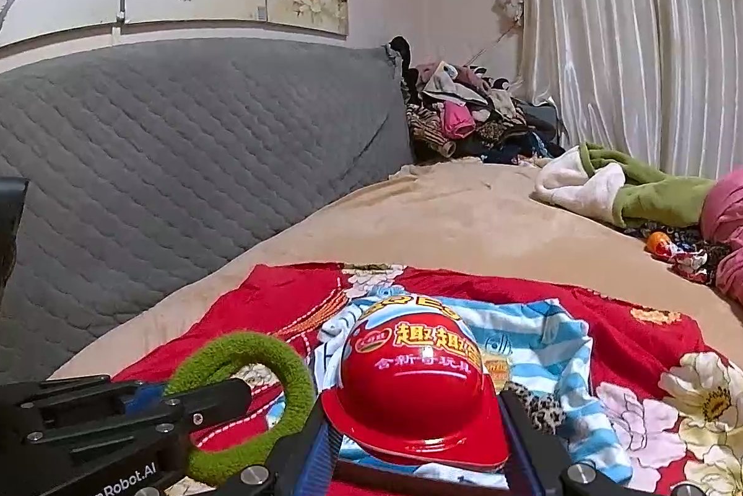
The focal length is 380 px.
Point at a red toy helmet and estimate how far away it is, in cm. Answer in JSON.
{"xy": [414, 394], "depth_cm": 9.3}
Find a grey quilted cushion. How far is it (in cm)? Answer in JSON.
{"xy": [169, 155], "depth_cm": 65.9}
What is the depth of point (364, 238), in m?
0.849
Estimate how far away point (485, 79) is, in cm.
211.7
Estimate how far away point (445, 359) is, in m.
0.097
